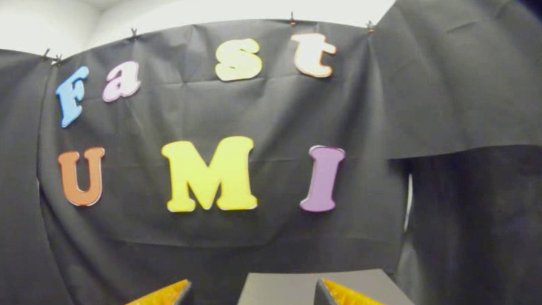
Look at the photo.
Question: Camera distance of the spot at pixel x=406, y=49?
Answer: About 26.2 inches

Question: Give me the direct distance from the spot at pixel x=320, y=244 to the spot at pixel x=153, y=92.
Answer: About 39.3 inches

Question: What depth would a depth sensor at the camera report for the spot at pixel x=262, y=232?
Answer: About 33.9 inches

